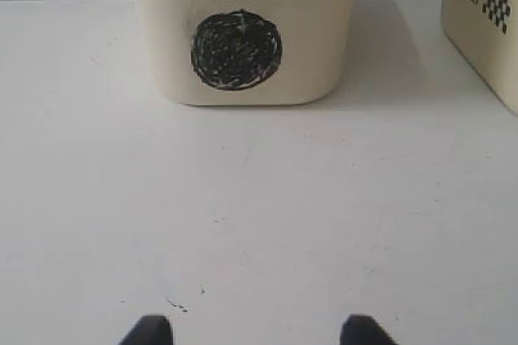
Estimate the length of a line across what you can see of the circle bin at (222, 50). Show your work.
Real size: about 15.6 cm
Opposite edges: (137, 8), (350, 8)
Apparent size = 350 - 137 = 213 px
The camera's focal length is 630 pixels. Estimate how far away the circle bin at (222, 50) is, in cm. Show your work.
Depth = focal length * real size / apparent size = 630 * 15.6 / 213 = 46.1 cm
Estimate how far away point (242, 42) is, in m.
0.46
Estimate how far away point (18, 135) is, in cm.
47.7
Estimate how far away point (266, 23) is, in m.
0.45
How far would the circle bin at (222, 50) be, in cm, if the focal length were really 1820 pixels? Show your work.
Depth = focal length * real size / apparent size = 1820 * 15.6 / 213 = 133.3 cm
